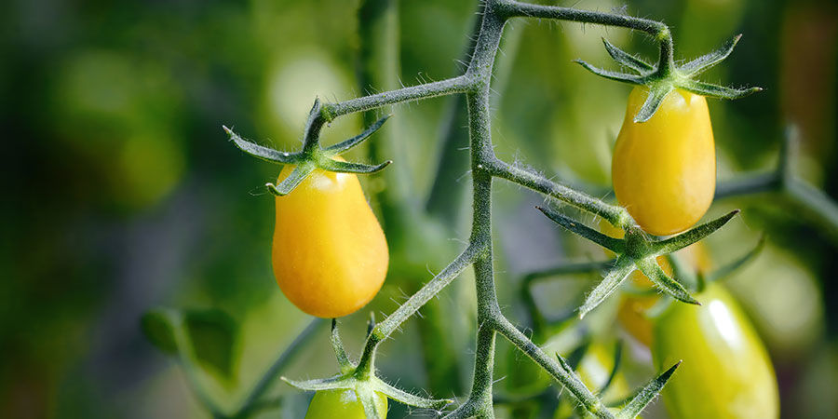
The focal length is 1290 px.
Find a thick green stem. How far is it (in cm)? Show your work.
Pixel: (412, 308)
Opposite edges: (356, 370), (478, 246)
Size in the image = √((478 - 356)² + (370 - 246)²) = 174 px
Physical size ≈ 4.0 cm
Depth = focal length × physical size / size in the image = 1290 × 4.0 / 174 = 29.7 cm
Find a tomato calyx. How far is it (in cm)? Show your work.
Pixel: (637, 255)
Opposite edges: (538, 209), (737, 212)
Size in the image = √((737 - 538)² + (212 - 209)²) = 199 px
Physical size ≈ 4.5 cm
Depth = focal length × physical size / size in the image = 1290 × 4.5 / 199 = 29.2 cm
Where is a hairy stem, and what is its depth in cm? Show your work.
Pixel: (398, 96)
Opposite edges: (321, 113), (472, 83)
Size in the image = √((472 - 321)² + (113 - 83)²) = 154 px
Physical size ≈ 3.4 cm
Depth = focal length × physical size / size in the image = 1290 × 3.4 / 154 = 28.5 cm
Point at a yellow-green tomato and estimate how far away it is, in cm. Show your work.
Pixel: (329, 246)
Opposite edges: (317, 171), (338, 317)
Size in the image = √((338 - 317)² + (317 - 171)²) = 148 px
Physical size ≈ 3.5 cm
Depth = focal length × physical size / size in the image = 1290 × 3.5 / 148 = 30.5 cm
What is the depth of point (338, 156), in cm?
31.1
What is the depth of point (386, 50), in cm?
38.2
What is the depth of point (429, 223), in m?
0.411
